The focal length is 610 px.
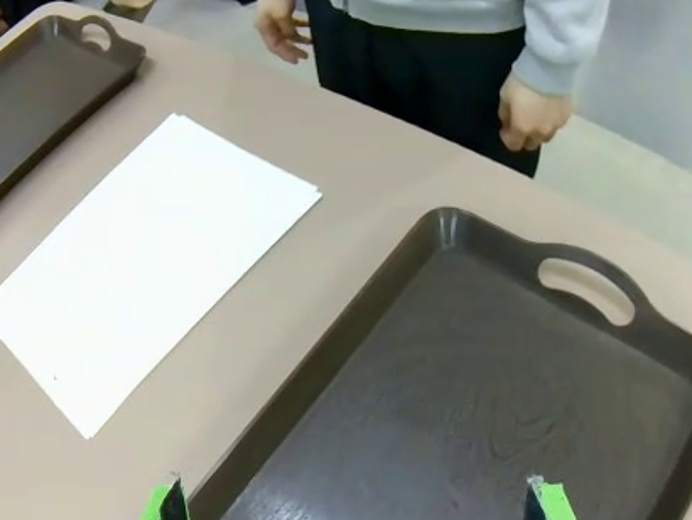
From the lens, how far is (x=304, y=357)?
442 mm

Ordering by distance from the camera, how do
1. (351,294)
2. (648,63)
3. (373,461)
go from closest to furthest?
(373,461) < (351,294) < (648,63)

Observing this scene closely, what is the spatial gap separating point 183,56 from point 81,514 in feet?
1.782

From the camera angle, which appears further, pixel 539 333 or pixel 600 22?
pixel 600 22

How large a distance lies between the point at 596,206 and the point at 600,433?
1.332 m

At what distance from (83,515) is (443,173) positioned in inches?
16.93

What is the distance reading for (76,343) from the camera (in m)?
0.504

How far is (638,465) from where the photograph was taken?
1.257 feet

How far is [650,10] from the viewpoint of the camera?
211.8 cm

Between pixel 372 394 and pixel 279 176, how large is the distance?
241mm

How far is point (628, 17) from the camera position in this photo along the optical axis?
2093 millimetres

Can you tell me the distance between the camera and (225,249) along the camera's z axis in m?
0.539

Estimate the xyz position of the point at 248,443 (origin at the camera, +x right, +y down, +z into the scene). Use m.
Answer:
(-0.069, 0.128, 0.413)

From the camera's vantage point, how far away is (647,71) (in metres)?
1.902

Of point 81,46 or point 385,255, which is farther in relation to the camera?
point 81,46

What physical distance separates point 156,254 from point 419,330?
0.254 meters

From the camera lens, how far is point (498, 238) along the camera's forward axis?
19.03 inches

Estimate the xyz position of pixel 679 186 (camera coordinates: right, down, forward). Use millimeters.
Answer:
(980, -234, 1609)

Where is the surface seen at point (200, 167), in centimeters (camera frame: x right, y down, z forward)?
(-14.7, -9.4, 60.1)

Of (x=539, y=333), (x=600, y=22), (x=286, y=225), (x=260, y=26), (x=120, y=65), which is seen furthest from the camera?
(x=260, y=26)

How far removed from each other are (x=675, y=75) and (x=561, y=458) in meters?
1.981

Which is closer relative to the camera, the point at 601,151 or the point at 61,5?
the point at 61,5

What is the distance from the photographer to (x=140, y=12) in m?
2.374
